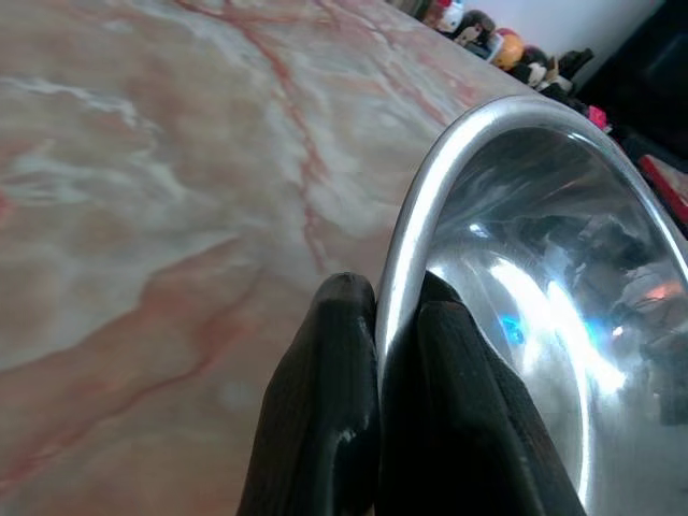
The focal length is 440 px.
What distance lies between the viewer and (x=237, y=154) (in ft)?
0.936

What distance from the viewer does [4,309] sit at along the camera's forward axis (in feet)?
0.543

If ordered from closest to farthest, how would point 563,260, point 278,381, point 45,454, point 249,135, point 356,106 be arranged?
point 278,381
point 45,454
point 563,260
point 249,135
point 356,106

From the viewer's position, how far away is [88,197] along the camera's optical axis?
21.4cm

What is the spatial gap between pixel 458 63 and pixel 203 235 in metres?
0.563

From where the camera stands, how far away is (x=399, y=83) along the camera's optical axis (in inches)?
19.50

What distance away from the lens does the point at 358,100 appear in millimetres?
418

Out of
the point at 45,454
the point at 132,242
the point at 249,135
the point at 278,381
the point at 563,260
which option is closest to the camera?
the point at 278,381

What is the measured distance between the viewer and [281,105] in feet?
1.140

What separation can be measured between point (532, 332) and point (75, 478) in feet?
0.553

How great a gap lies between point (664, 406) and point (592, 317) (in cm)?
4.0

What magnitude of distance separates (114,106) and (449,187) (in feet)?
0.810

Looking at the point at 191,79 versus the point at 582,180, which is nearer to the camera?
the point at 582,180

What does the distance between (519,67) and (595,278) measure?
1.284 m

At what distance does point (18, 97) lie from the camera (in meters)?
0.233

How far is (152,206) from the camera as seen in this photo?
0.227 meters

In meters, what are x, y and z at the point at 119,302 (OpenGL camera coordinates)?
(-0.098, -0.020, -0.187)

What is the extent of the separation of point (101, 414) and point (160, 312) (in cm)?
4.9

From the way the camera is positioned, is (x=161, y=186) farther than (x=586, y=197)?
Yes

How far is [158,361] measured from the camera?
179 millimetres

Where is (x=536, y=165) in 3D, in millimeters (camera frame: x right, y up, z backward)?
(59, 29, -137)

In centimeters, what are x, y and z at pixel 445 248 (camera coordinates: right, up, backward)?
(3.3, 0.3, -14.8)

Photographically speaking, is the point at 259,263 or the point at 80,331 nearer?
the point at 80,331
